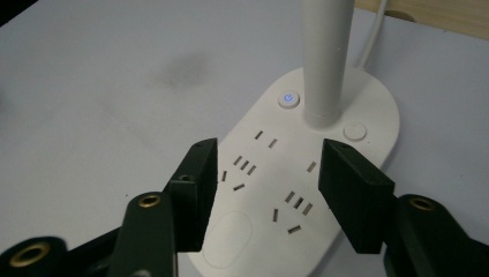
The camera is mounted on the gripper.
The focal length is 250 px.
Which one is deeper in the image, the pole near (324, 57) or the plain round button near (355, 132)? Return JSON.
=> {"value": "plain round button"}
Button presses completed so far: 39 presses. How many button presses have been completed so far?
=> 39 presses
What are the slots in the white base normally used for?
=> Plugging in electrical devices
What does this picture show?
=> It shows black gripper fingers in front of a white base with outlet-like slots, round buttons and an upright pole.
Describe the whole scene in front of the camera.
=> A white device with a rounded base and an upright pole stands on a pale surface, with a white cable running behind it. Its base has several outlet-like slots and two round buttons, one of which has a blue mark. Two black gripper fingers reach in from the bottom corners of the view.
